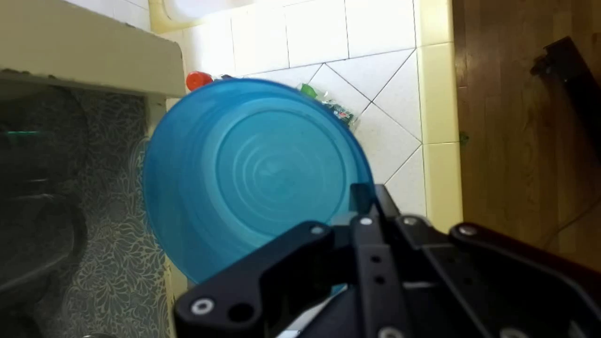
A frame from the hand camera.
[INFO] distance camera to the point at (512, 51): 125.3 centimetres
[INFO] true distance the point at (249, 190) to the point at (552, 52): 136.2 centimetres
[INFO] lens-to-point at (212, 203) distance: 19.9 centimetres
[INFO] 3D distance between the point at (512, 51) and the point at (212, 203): 140.7 centimetres
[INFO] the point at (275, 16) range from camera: 61.5 centimetres
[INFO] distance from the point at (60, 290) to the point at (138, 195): 14.2 centimetres
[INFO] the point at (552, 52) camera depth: 116.2 centimetres
